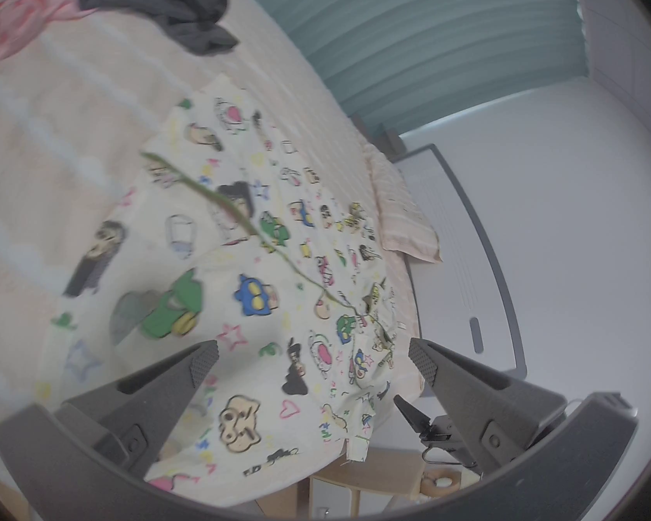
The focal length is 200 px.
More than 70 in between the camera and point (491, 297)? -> no
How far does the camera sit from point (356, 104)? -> 1270 mm
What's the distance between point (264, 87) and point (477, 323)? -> 1060 mm
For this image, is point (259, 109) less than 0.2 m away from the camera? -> no
